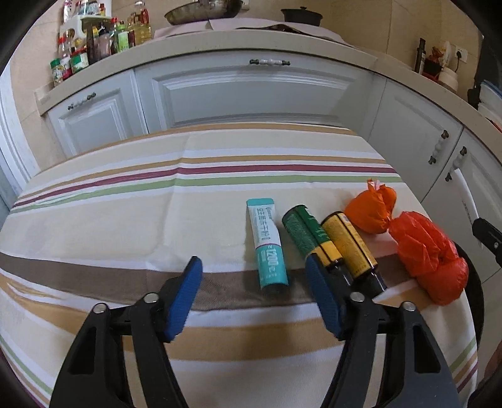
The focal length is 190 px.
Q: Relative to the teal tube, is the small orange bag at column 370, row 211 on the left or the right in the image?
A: right
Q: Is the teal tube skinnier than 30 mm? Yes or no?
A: yes
